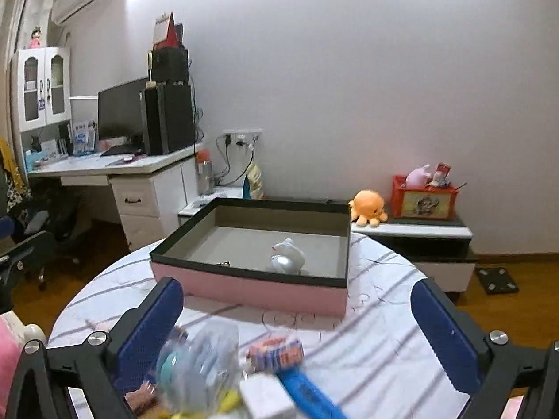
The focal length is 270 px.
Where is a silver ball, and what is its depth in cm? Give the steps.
Location: (283, 261)
Endpoints: (273, 254), (305, 258)
Size in pixels = √((305 - 273)² + (258 - 254)²) = 32 px
Real size ≈ 4.6 cm
Depth = focal length × real size / size in pixels = 270 × 4.6 / 32 = 38.8 cm
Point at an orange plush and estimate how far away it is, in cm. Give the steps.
Location: (367, 205)
Endpoints: (364, 190), (371, 227)
Size in pixels = √((371 - 364)² + (227 - 190)²) = 38 px
Real size ≈ 17.5 cm
Depth = focal length × real size / size in pixels = 270 × 17.5 / 38 = 124.3 cm
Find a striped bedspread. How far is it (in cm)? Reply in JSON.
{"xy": [389, 343], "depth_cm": 26.5}
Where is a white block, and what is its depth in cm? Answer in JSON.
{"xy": [267, 400], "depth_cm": 19.2}
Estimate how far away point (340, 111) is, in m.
1.364
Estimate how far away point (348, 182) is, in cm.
149.4
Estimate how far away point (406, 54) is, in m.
1.181
